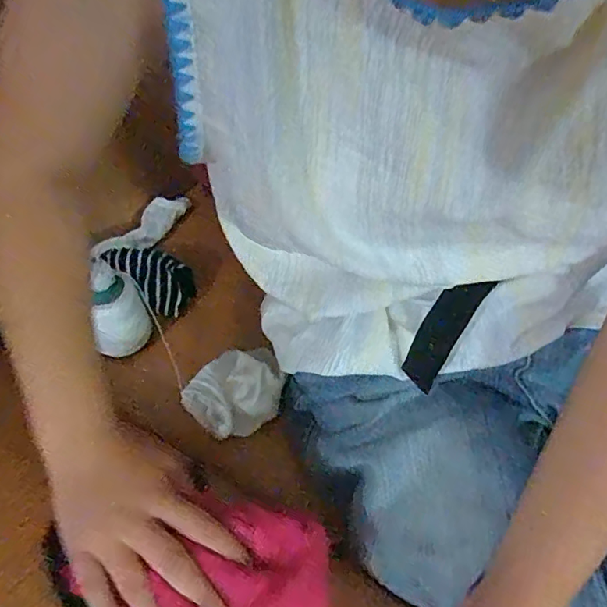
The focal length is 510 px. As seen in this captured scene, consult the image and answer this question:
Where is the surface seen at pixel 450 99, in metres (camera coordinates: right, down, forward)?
(0.069, -0.095, 0.237)

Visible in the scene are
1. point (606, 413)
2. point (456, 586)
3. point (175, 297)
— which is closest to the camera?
point (606, 413)

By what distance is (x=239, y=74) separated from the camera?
23.2 centimetres

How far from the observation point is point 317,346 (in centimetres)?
43.7

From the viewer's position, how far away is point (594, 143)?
238 millimetres

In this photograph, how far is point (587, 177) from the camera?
0.824 feet

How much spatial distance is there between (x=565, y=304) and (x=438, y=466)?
0.16m

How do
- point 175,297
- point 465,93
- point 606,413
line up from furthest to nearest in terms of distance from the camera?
point 175,297
point 606,413
point 465,93

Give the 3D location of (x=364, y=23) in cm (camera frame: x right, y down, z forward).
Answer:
(2.6, -12.0, 21.7)

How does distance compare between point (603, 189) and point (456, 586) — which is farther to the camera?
point (456, 586)

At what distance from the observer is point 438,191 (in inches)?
10.22

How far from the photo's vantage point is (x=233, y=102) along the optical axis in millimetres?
244

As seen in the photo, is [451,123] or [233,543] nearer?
[451,123]

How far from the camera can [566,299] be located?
0.39m

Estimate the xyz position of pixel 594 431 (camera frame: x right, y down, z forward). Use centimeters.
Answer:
(19.3, 8.4, 33.5)

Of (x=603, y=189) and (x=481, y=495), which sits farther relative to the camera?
(x=481, y=495)

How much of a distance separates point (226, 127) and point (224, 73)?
28 millimetres

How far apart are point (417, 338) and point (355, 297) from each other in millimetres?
61

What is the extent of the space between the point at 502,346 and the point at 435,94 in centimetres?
23.1

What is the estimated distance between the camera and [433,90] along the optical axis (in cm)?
23.5

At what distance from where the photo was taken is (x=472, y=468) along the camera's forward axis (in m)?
0.40

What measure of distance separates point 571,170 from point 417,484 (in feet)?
0.86

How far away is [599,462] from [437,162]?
225 millimetres
